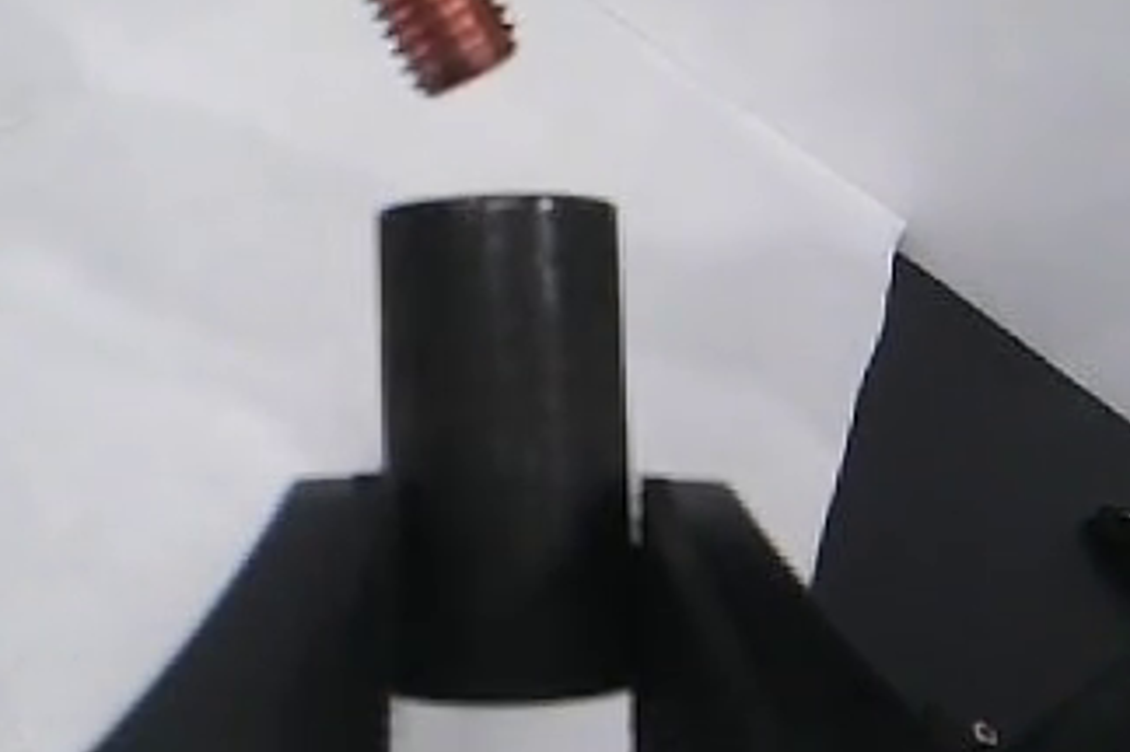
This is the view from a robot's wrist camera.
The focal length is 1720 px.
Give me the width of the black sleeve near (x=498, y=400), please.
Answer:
Around 1.7 centimetres.
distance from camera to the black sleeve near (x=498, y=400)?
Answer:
Around 11.7 centimetres.
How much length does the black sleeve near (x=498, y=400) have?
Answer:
Around 3.4 centimetres.
